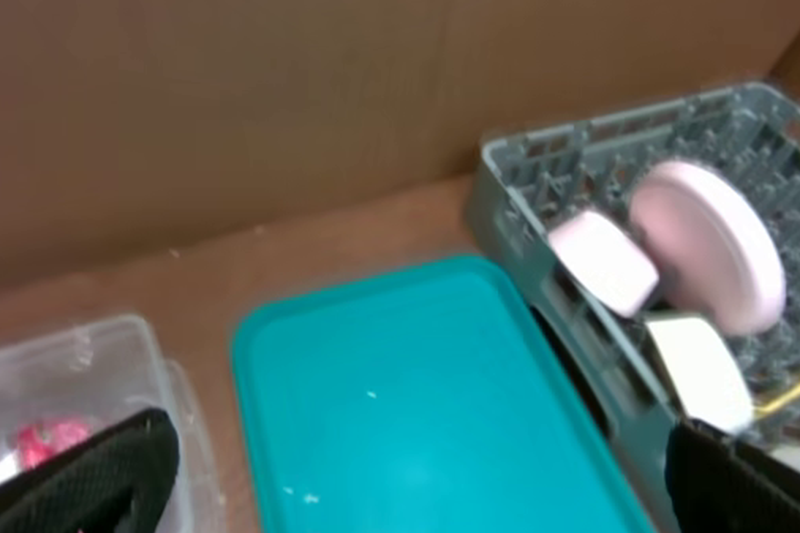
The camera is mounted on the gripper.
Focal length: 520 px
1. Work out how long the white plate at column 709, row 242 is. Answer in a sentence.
I'd guess 17.2 cm.
